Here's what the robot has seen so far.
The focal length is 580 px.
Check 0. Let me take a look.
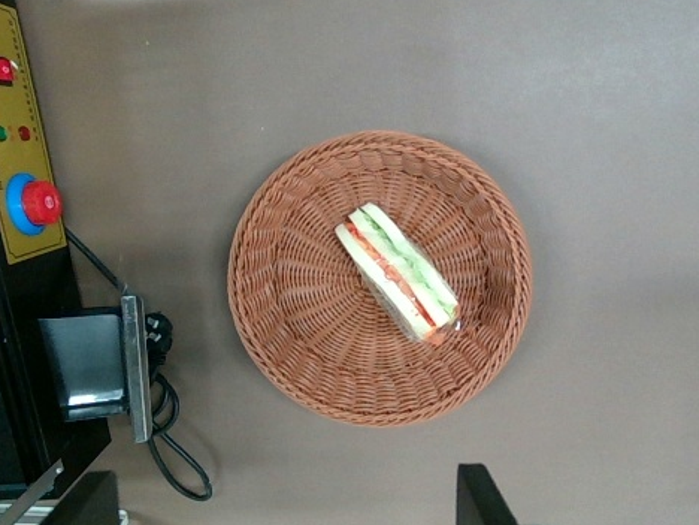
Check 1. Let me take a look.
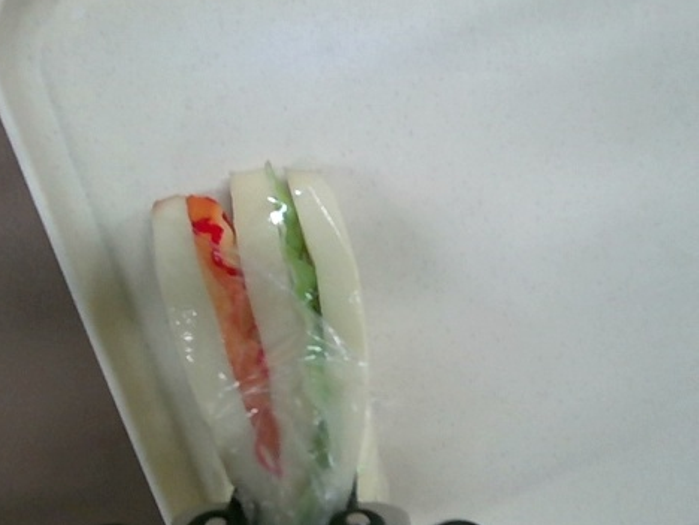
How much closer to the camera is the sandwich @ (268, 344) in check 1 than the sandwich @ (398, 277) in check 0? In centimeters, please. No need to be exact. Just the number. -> 35
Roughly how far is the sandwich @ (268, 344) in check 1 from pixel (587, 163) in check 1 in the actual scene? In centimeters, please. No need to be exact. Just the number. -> 12
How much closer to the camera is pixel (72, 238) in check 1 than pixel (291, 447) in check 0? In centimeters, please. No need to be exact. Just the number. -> 48
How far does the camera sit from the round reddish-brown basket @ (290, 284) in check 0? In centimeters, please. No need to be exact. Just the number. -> 61
